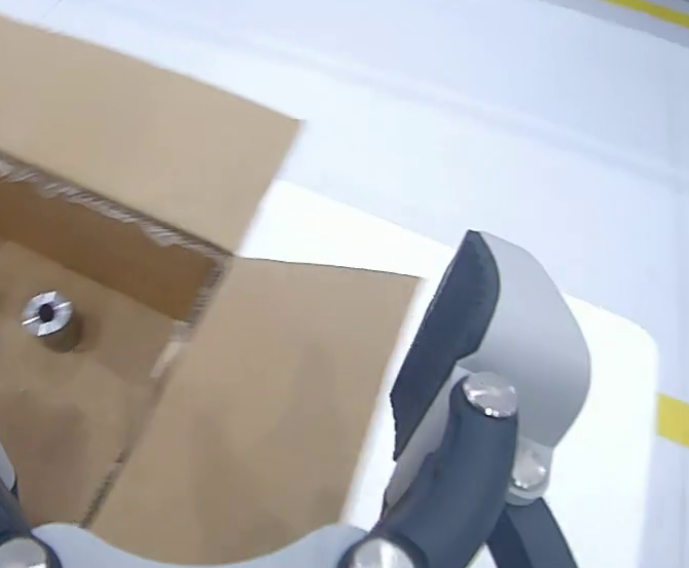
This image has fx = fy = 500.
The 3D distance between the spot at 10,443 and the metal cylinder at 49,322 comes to 100 millimetres.
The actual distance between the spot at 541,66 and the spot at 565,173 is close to 445 millimetres.
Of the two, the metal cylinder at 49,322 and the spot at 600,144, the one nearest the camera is the metal cylinder at 49,322.
